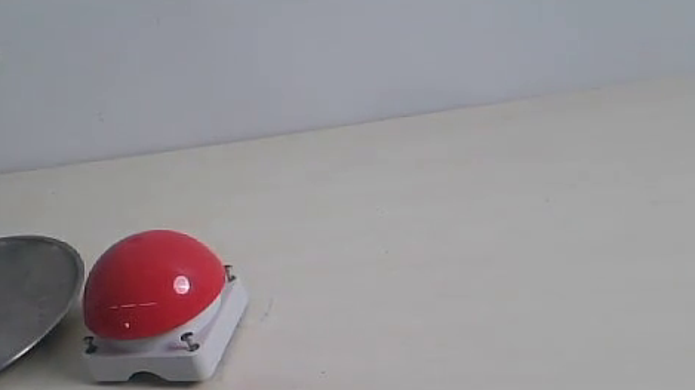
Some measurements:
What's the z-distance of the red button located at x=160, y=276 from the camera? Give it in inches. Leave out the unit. 17
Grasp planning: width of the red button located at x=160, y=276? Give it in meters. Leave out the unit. 0.09
